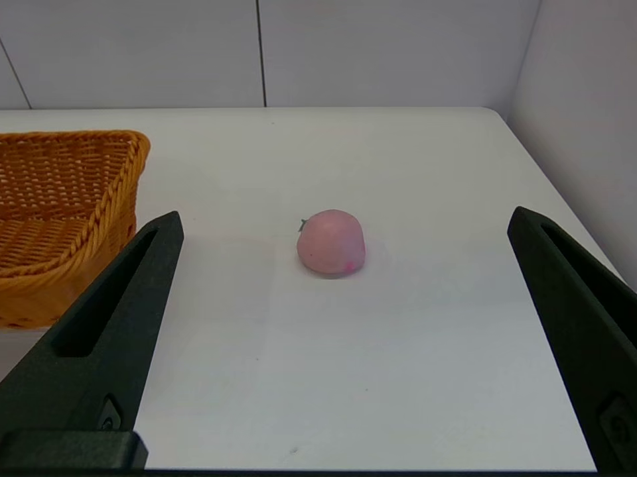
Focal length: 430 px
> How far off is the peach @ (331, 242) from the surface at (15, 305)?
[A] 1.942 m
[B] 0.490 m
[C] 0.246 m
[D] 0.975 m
[C]
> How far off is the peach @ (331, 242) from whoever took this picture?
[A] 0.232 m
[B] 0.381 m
[B]
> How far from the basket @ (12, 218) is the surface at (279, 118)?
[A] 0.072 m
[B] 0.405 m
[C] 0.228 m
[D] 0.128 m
[B]
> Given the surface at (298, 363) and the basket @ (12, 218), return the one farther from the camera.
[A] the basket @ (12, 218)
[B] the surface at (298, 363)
[A]
